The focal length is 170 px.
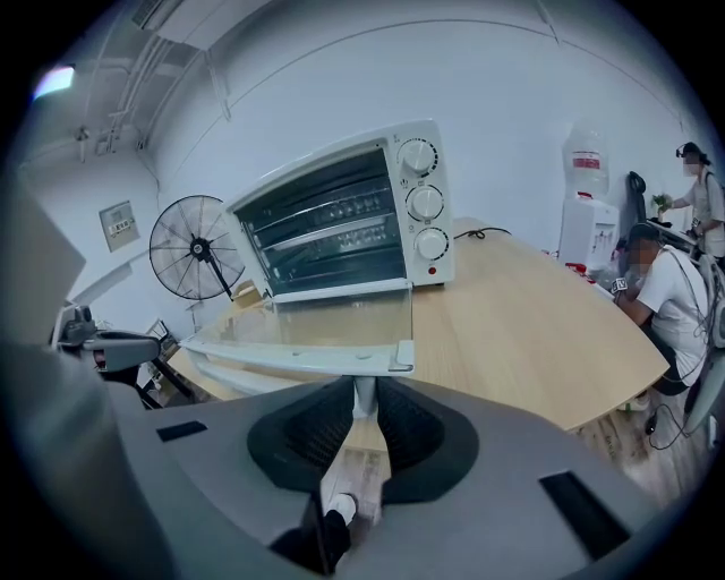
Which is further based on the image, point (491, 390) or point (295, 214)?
point (295, 214)

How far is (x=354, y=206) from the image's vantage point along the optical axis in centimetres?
27.7

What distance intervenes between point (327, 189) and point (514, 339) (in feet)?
1.17

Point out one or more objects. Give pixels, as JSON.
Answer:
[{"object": "open glass door", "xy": [316, 318]}]

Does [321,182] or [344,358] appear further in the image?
[321,182]

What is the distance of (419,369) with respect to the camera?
0.587 feet

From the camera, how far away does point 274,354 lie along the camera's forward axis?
0.13 meters

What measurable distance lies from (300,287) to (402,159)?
1.042 feet

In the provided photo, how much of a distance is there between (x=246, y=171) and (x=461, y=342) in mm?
1642

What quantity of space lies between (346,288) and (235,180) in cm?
153.5

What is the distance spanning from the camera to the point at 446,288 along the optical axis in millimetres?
304

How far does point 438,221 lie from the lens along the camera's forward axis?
225 mm

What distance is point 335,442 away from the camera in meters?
0.08

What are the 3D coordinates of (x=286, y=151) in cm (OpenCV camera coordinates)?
(-52.6, -94.0, 89.8)

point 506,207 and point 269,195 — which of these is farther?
point 506,207

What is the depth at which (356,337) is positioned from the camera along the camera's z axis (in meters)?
0.24

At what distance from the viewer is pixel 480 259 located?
1.201ft

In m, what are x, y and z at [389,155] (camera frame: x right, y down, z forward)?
(0.034, -0.184, 0.195)
